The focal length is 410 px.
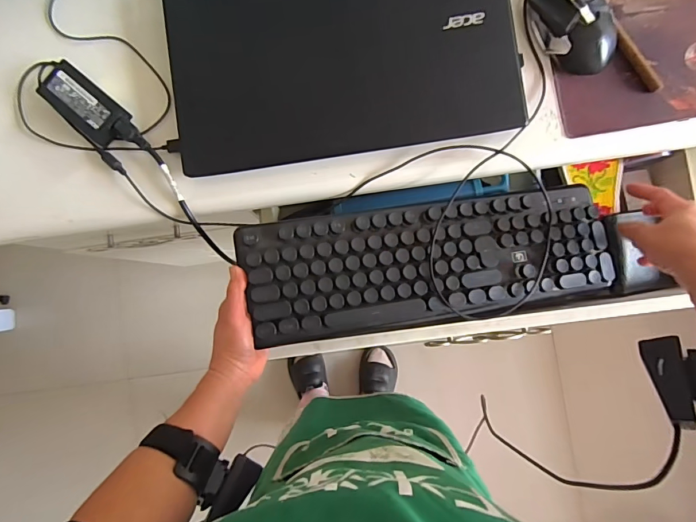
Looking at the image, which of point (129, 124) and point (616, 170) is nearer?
point (129, 124)

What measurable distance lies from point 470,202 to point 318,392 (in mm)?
766

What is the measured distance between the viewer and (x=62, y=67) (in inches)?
17.70

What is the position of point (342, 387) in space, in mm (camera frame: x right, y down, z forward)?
(-18, 346, 1131)

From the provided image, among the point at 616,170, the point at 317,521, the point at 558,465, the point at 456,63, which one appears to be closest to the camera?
the point at 317,521

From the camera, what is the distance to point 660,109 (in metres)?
0.466

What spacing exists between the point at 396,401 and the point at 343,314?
0.364 metres

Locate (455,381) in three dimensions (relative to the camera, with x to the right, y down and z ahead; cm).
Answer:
(29.0, 32.7, 114.2)

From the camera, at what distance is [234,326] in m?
0.415

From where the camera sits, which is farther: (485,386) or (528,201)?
(485,386)

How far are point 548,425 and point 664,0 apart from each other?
1000 mm

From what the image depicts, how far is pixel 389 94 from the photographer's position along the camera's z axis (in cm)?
52.5

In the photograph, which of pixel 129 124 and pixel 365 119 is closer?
pixel 129 124

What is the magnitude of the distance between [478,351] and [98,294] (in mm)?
1103

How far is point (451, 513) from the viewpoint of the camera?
0.241 m

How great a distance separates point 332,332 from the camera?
43.9 cm

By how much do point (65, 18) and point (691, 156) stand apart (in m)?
0.772

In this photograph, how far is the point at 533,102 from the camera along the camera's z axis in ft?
1.494

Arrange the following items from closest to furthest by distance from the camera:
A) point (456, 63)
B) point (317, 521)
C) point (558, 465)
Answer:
1. point (317, 521)
2. point (456, 63)
3. point (558, 465)

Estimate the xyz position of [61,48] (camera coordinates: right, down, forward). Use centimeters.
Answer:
(-34.2, -25.4, 46.7)

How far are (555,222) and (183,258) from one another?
80.0 cm

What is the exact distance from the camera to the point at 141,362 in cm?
126.9

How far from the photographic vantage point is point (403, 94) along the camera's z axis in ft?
1.709
